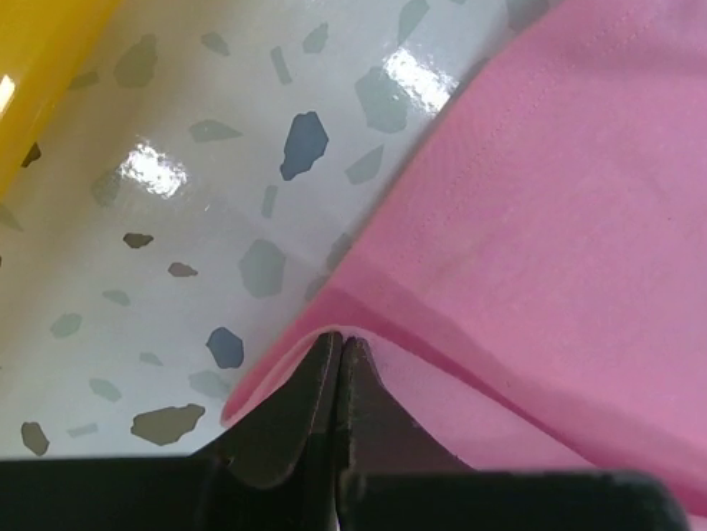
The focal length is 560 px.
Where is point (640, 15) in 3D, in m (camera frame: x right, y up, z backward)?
(0.087, 0.076, -0.164)

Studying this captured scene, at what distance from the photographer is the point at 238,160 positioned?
0.172 meters

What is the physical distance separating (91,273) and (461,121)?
0.127 meters

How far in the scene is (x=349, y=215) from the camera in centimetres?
18.0

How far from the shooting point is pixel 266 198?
6.94 inches

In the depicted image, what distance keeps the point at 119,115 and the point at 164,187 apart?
0.024 m

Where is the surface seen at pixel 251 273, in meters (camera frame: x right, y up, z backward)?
(-0.033, -0.003, -0.184)

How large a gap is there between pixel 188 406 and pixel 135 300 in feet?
0.140

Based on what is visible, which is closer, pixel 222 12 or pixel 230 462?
pixel 230 462

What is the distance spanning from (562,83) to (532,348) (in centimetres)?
9.0

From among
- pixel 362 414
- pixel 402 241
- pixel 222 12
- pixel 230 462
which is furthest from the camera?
pixel 402 241

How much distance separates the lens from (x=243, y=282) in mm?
185

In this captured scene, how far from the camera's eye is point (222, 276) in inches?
7.24

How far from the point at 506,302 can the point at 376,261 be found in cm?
4.8

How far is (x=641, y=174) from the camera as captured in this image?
0.591 ft

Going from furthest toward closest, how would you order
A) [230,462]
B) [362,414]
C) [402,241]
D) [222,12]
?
[402,241] > [222,12] > [362,414] > [230,462]

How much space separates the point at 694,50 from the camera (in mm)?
169

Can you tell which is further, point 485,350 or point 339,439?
point 485,350

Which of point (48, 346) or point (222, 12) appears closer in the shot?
point (222, 12)

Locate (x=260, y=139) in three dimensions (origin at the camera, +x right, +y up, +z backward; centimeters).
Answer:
(-2.8, 3.8, -17.0)

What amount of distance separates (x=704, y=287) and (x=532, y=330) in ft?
0.216

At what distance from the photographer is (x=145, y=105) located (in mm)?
165

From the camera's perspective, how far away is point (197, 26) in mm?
159
